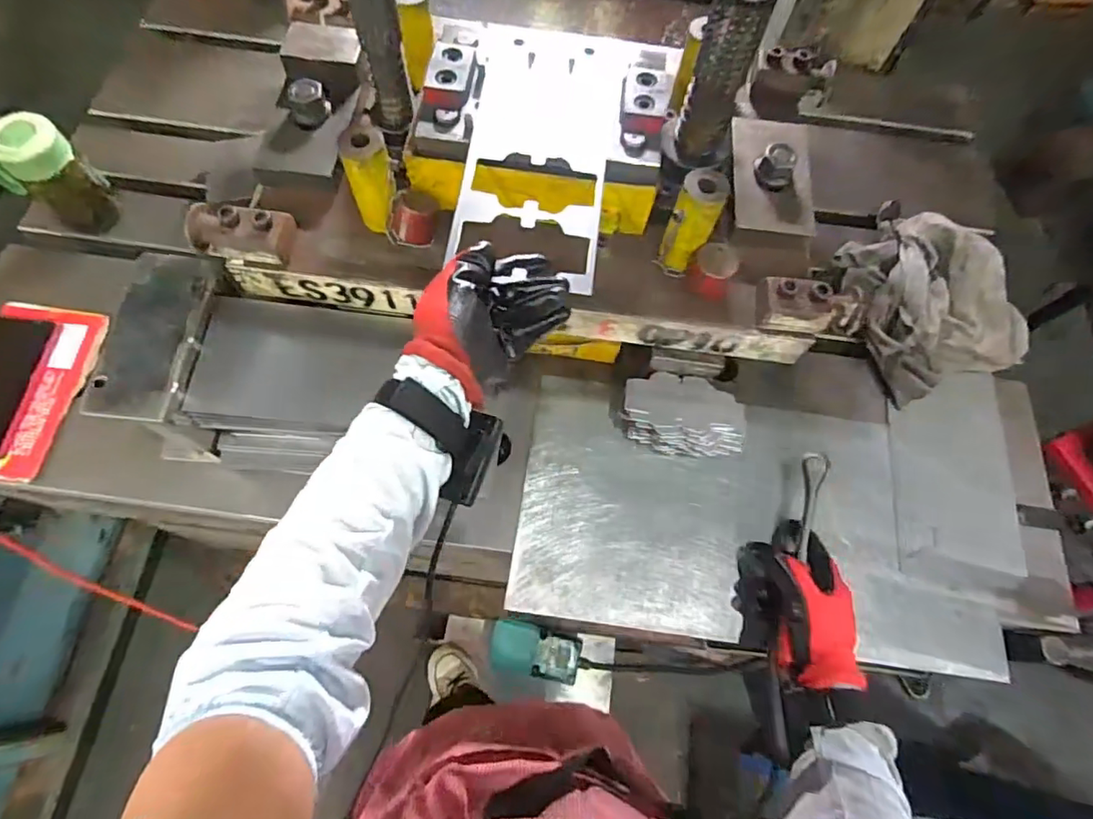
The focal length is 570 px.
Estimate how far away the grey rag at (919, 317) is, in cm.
67.9
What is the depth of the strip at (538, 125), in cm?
50.5
